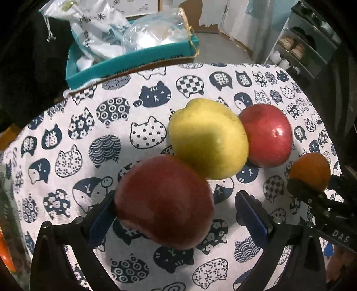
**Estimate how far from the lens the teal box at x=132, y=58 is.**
The camera is 24 centimeters from the teal box at x=132, y=58.

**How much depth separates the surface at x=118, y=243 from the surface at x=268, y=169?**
It's 5 centimeters deeper.

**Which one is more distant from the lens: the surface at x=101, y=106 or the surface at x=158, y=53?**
The surface at x=158, y=53.

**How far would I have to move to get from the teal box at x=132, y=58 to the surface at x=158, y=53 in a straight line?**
approx 6 centimeters

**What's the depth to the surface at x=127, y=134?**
15 centimeters.

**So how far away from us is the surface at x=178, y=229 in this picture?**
Roughly 7 centimeters from the viewpoint.

